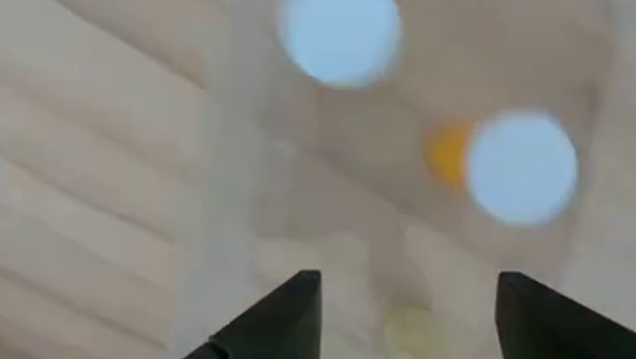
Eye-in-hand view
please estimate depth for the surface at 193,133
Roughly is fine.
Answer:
202 millimetres
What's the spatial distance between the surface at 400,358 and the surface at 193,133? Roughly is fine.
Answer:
112 millimetres
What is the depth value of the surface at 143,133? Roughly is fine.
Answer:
203 millimetres
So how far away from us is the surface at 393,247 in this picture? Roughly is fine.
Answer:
203 millimetres
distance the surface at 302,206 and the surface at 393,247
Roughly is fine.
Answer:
37 millimetres
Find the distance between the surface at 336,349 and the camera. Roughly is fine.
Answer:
208 millimetres
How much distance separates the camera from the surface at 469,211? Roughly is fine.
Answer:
200 millimetres
